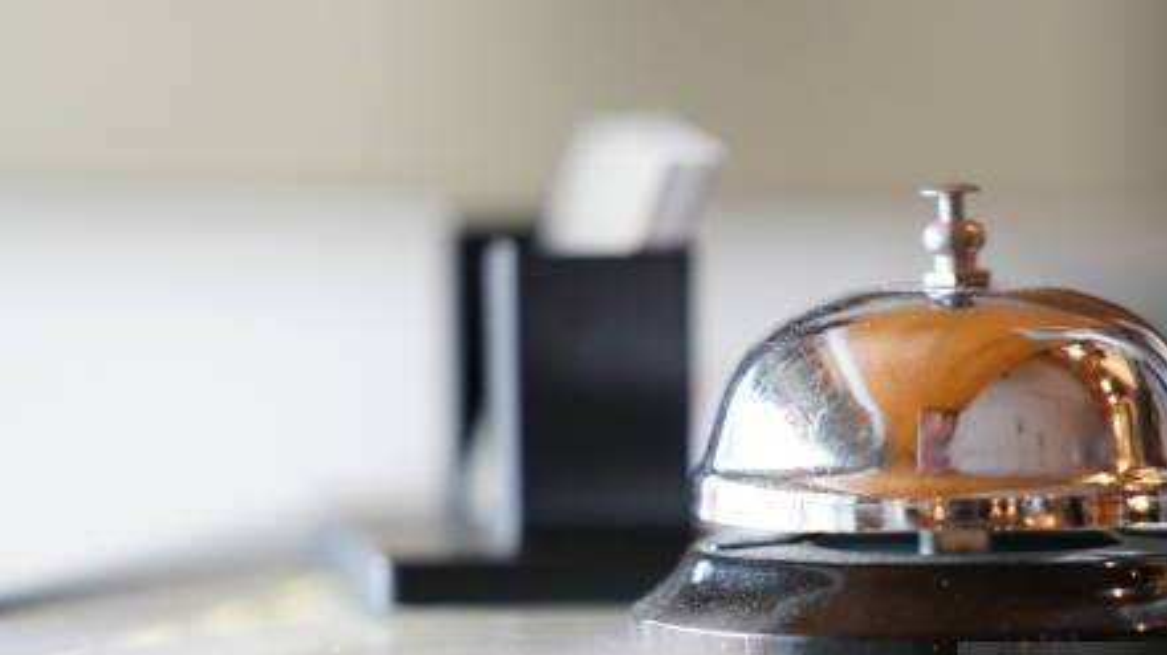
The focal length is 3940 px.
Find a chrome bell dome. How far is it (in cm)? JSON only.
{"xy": [961, 412], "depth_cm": 49.1}
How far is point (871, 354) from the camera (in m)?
0.50
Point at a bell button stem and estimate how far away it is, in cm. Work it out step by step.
Location: (953, 239)
Edges: (948, 184), (958, 287)
Apparent size = √((958 − 948)² + (287 − 184)²) = 103 px
True size ≈ 1.3 cm
Depth = focal length × true size / apparent size = 3940 × 1.3 / 103 = 49.7 cm
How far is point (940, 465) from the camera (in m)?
0.49
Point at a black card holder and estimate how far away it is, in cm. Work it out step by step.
Location: (552, 433)
Edges: (484, 603), (624, 255)
Apparent size = √((624 − 484)² + (603 − 255)²) = 375 px
True size ≈ 7.0 cm
Depth = focal length × true size / apparent size = 3940 × 7.0 / 375 = 73.5 cm
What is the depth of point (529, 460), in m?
0.73
